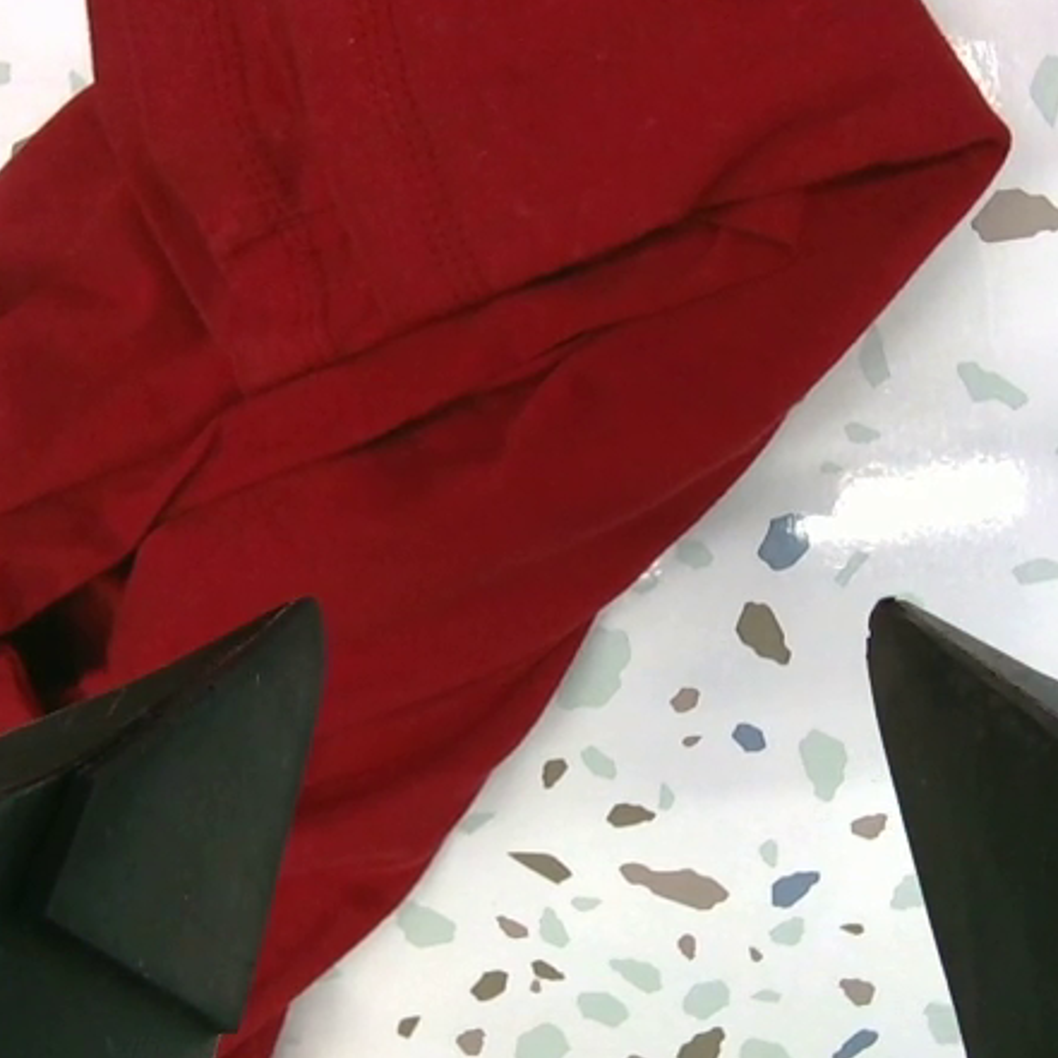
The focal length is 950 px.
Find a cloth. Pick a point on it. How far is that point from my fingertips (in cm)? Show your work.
Where the fingertips would meet: at (593, 625), depth: about 14.9 cm
Cloth: at (464, 233), depth: about 19.6 cm
Ahead = object depth - fingertip depth = 19.6 - 14.9 = 4.7 cm
Right of the fingertips: about -2.7 cm
Down from the fingertips: about -7.6 cm
Straight-line distance = sqrt(ahead^2 + right^2 + down^2) = sqrt(4.7^2 + (-2.7)^2 + (-7.6)^2) = 9.3 cm
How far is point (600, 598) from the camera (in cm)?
23.1
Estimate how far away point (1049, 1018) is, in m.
0.090
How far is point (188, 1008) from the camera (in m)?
0.101
